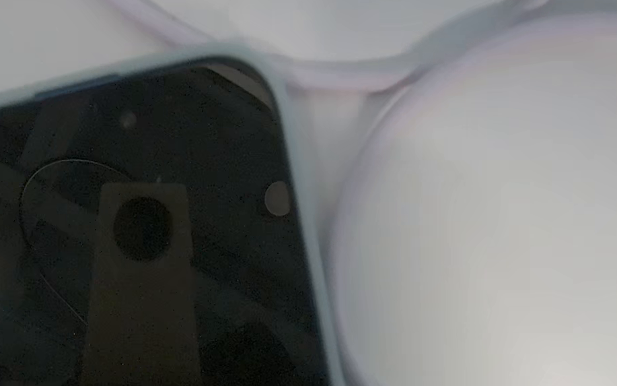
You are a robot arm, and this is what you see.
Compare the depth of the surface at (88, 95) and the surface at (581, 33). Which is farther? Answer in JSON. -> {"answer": "surface at (581, 33)"}
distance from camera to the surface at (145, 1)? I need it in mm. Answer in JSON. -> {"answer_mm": 87}
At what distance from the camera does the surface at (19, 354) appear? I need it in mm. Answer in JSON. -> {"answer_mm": 72}
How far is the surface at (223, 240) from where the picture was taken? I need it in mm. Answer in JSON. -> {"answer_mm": 90}
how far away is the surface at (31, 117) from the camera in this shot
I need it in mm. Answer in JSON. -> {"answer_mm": 78}
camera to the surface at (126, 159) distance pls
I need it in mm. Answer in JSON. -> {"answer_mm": 83}
